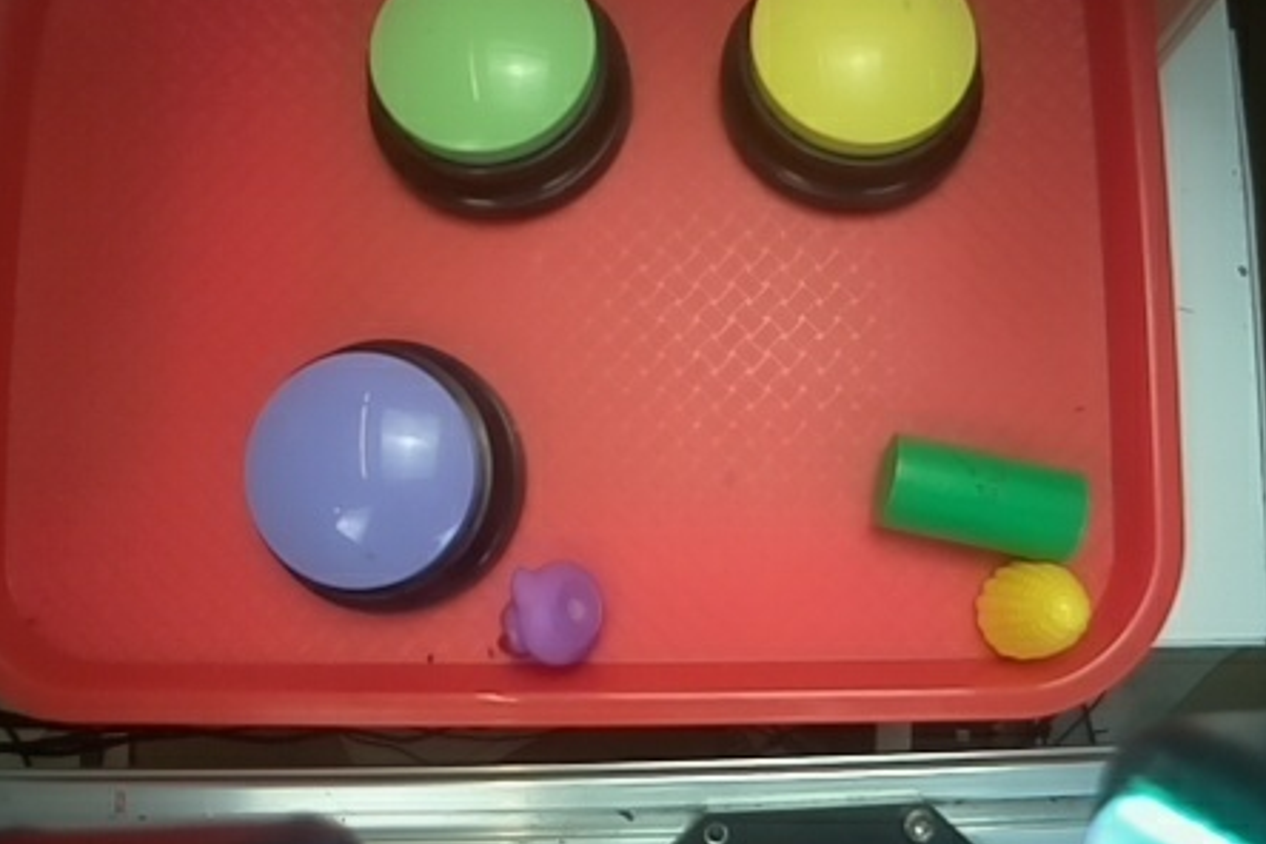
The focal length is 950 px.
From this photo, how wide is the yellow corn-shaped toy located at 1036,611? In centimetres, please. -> 3.5
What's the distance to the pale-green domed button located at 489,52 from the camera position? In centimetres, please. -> 29.5
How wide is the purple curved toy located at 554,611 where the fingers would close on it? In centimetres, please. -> 3.1
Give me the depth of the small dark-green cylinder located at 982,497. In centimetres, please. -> 29.3
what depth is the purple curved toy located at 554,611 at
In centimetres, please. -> 29.2
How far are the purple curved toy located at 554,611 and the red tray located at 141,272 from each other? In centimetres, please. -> 19.4
